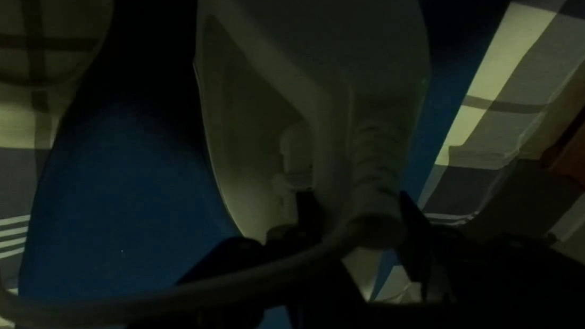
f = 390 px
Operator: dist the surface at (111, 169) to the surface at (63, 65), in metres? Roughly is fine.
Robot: Going straight from the surface at (111, 169) to the surface at (63, 65) covers 0.08 m.
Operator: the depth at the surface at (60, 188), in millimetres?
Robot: Measured from the camera, the surface at (60, 188) is 265 mm away.
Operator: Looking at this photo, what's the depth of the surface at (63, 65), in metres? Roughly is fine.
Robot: The surface at (63, 65) has a depth from the camera of 0.22 m.
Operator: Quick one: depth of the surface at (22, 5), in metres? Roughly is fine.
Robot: The surface at (22, 5) is at a depth of 0.20 m.
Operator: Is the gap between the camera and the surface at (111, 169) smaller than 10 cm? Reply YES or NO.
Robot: NO
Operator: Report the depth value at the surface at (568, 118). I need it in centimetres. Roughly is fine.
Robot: Seen from the camera, the surface at (568, 118) lies at a depth of 147 cm.
